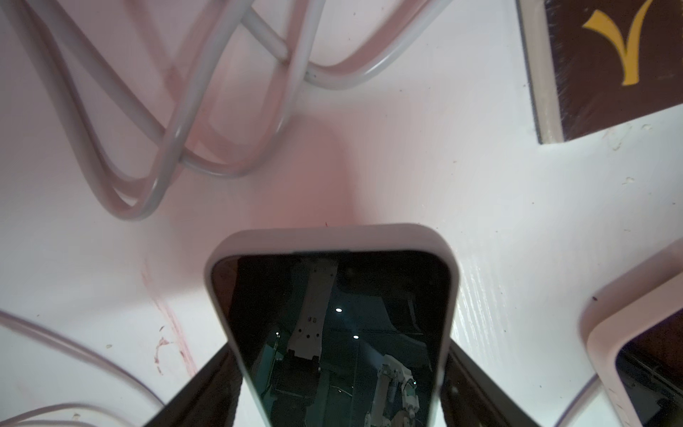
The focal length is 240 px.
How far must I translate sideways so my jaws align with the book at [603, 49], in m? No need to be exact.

It comes to 0.11 m right.

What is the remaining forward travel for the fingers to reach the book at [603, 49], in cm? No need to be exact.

Around 5 cm to go.

